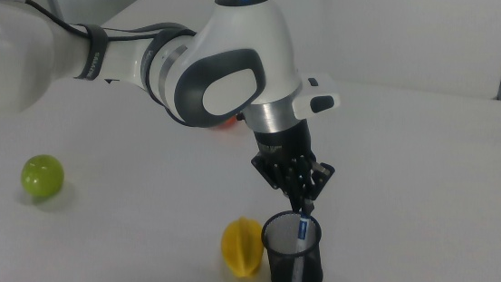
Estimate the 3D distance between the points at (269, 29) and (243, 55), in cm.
4.5
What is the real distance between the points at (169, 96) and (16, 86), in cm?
17.4
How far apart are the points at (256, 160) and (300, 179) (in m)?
0.075
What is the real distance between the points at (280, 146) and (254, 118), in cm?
5.6
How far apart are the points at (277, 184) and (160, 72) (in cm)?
28.2
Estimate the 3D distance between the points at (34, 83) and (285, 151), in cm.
34.2
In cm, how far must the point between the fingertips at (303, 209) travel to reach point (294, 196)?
3.0
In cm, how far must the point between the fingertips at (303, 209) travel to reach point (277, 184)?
6.1
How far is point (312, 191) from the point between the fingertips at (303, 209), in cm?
7.2
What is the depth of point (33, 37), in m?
0.503
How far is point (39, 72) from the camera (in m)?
0.510
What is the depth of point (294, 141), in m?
0.726
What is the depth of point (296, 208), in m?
0.832
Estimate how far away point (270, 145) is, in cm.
72.8
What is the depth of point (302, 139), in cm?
73.3
